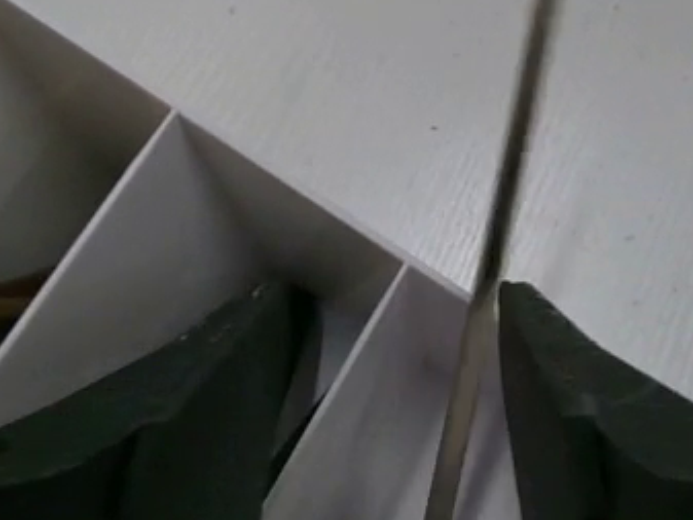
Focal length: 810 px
Give me the depth of pixel (23, 136). I need it in mm. Roughly is fine.
184 millimeters
Checking: how far is pixel (58, 179) from pixel (23, 136)? I need it in mm. Roughly is fine.
18 millimeters
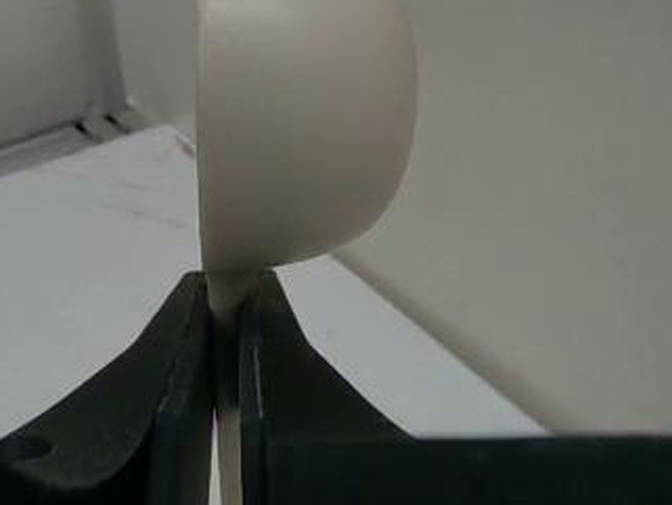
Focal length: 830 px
Give me the depth of pixel (572, 231). I need it in mm. Roughly is fine.
377 millimeters
Checking: how far is pixel (277, 130) from pixel (279, 172)? I need it in mm. Roughly is fine.
6 millimeters
